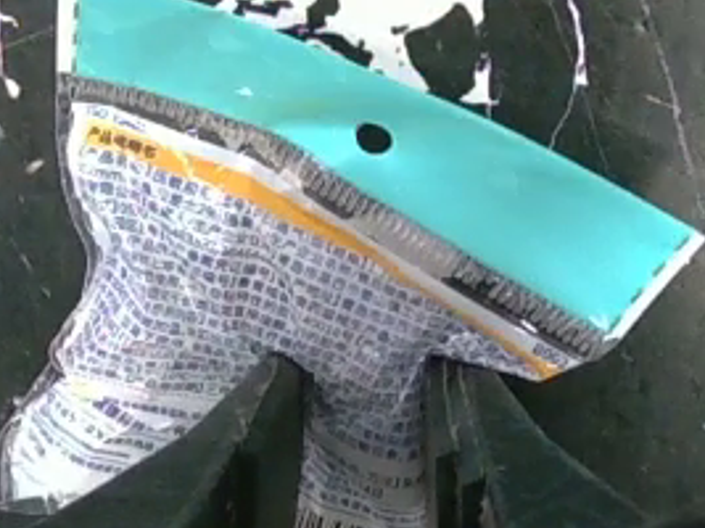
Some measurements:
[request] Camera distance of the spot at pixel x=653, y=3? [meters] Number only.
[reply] 0.128
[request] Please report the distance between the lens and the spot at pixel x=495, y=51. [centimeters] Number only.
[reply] 13.5
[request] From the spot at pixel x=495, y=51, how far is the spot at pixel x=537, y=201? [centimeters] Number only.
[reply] 2.0
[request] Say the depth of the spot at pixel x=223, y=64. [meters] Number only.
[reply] 0.134
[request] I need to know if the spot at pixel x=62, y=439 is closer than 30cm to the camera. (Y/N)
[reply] Y
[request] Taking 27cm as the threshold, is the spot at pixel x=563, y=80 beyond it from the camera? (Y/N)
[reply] N
